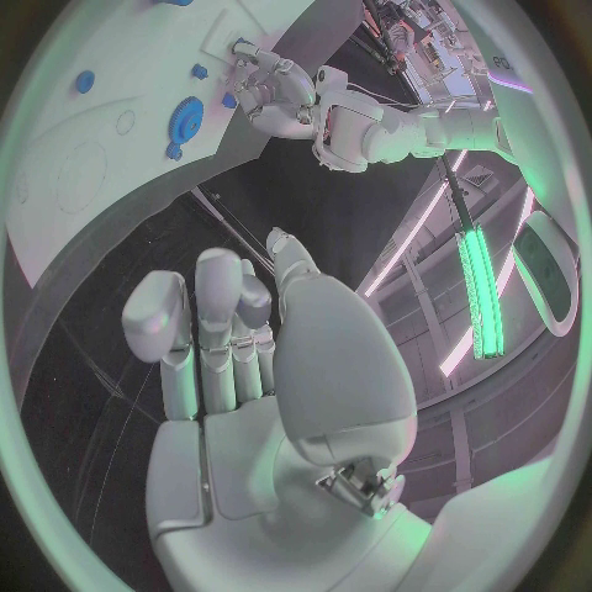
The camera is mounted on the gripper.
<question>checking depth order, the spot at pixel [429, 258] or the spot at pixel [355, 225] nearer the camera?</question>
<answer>spot at pixel [355, 225]</answer>
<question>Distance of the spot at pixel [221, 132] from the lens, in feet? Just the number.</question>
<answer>0.9</answer>
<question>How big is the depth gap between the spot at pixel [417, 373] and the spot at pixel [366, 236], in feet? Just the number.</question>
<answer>2.0</answer>
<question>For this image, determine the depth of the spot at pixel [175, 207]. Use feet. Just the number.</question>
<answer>2.1</answer>
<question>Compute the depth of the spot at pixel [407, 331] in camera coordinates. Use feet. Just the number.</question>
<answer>7.8</answer>
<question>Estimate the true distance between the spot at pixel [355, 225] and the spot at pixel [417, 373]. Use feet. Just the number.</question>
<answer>6.7</answer>
